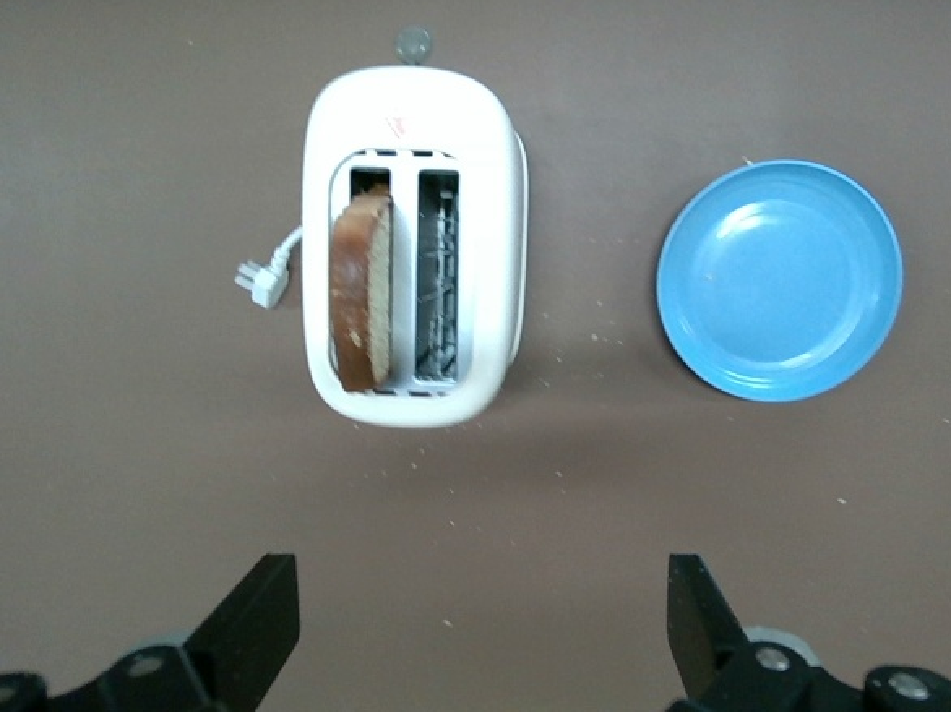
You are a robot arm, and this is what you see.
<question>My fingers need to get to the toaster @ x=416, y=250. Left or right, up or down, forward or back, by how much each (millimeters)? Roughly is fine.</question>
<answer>left 57, up 91, forward 231</answer>
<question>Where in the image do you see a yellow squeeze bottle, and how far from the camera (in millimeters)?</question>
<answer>No yellow squeeze bottle in this image.</answer>
